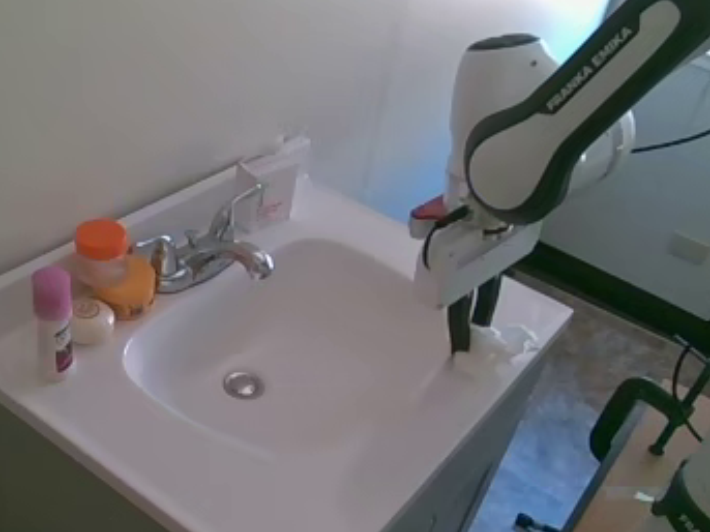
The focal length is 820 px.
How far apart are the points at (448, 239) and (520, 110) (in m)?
0.177
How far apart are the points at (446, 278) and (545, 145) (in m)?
0.200
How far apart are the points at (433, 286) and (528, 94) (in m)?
0.202
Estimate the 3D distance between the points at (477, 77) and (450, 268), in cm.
18.3
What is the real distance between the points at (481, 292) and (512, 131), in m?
0.297
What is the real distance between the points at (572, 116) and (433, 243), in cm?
20.6
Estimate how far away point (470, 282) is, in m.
0.885
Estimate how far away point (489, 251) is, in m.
0.889
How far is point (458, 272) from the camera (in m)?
0.858
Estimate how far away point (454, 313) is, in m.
0.929
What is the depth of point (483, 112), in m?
0.783
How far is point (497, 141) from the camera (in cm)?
69.3
